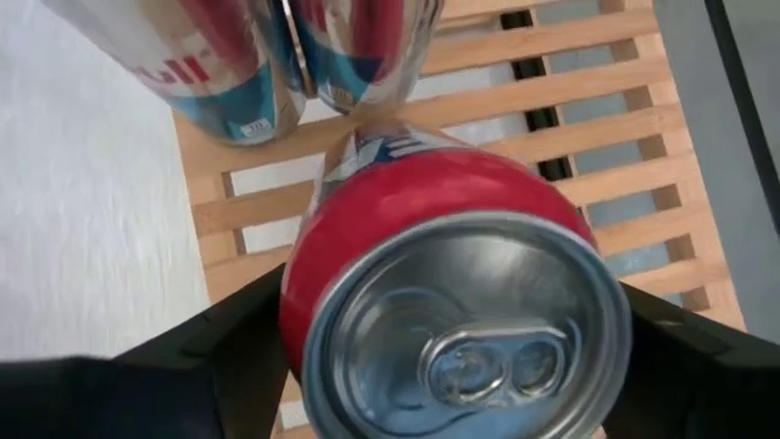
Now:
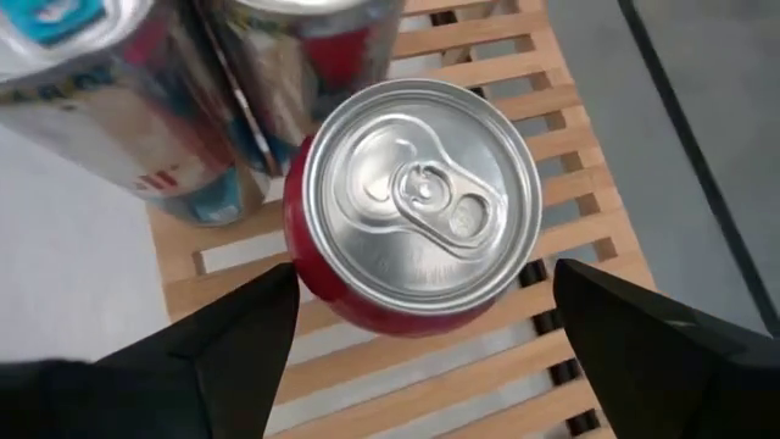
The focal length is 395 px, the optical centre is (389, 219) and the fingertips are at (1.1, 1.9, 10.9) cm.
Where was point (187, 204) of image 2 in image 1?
[218, 110]
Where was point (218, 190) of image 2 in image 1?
[253, 95]
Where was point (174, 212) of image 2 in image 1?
[201, 123]
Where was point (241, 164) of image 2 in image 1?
[277, 71]
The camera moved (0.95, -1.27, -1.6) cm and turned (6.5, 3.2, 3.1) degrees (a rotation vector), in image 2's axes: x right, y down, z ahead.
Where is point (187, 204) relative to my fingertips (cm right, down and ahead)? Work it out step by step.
Match in image 1: (218, 110)
Lens distortion: small
Without the rotation = (218, 110) rotated by (-6.5, -3.2, -3.1) degrees = (191, 165)
Disparity in y = 165 - 204 = -39 px
Pixels from centre = 165 - 219 = -54 px
Depth = (focal length * move down - pixels from centre * move ahead) / disparity = (395 * (-1.27) - (-54) * (-1.6)) / (-39) = (-501.65 - 86.4) / (-39) = -588.05 / (-39) = 15.1 cm
Right of the camera = (x - centre x) * depth / focal length = (187 - 389) * 15.1 / 395 = -7.7 cm
Down from the camera = (y - centre y) * depth / focal length = (204 - 219) * 15.1 / 395 = -0.6 cm
From the fingertips = (right, down, depth) - fingertips = (-7.7, -0.6, 15.1) - (1.1, 1.9, 10.9) = (-8.8, -2.5, 4.2) cm
Would the fingertips close on that exact spot? no
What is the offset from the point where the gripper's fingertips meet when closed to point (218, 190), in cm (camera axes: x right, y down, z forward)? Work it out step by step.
Match in image 1: (253, 95)
Lens distortion: small
Without the rotation = (253, 95) rotated by (-6.5, -3.2, -3.1) degrees = (227, 149)
Disparity in y = 149 - 190 = -41 px
Pixels from centre = 149 - 219 = -70 px
Depth = (focal length * move down - pixels from centre * move ahead) / disparity = (395 * (-1.27) - (-70) * (-1.6)) / (-41) = (-501.65 - 112) / (-41) = -613.65 / (-41) = 15.0 cm
Right of the camera = (x - centre x) * depth / focal length = (218 - 389) * 15.0 / 395 = -6.5 cm
Down from the camera = (y - centre y) * depth / focal length = (190 - 219) * 15.0 / 395 = -1.1 cm
From the fingertips = (right, down, depth) - fingertips = (-6.5, -1.1, 15.0) - (1.1, 1.9, 10.9) = (-7.6, -3.0, 4.1) cm
Would the fingertips close on that exact spot? no
